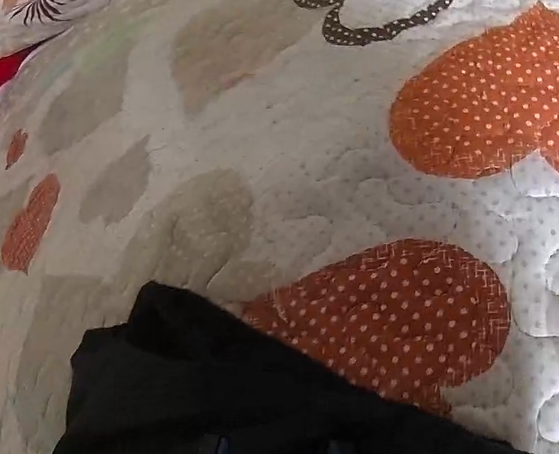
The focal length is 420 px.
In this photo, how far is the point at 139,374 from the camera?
147 mm

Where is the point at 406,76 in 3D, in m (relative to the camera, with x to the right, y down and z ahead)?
(0.054, -0.069, 0.173)

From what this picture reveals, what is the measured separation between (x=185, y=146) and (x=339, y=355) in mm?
150

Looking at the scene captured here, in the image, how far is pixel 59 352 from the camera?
22.1 cm

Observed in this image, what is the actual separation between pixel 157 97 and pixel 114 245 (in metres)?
0.113

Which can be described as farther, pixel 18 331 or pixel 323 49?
pixel 18 331

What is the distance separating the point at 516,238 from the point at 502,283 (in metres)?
0.017

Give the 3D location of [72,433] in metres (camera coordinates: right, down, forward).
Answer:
(-0.089, 0.083, 0.146)

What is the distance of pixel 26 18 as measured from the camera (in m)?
0.455

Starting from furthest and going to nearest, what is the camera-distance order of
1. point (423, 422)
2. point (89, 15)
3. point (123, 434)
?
1. point (89, 15)
2. point (123, 434)
3. point (423, 422)

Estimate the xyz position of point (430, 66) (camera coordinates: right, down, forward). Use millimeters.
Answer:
(64, -74, 169)

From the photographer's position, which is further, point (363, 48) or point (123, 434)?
point (363, 48)

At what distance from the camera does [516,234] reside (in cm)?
12.6

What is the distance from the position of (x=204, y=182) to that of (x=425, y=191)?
0.109m

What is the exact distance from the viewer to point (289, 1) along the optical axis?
0.810 feet

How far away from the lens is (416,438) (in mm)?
104

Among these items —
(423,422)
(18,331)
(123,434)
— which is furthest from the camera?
(18,331)

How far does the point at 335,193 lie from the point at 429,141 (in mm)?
42

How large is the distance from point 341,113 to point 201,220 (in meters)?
0.081

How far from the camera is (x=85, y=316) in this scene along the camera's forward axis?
219mm

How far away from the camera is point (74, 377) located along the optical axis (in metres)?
0.173

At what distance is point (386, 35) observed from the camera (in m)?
0.193

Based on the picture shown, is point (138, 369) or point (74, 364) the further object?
point (74, 364)
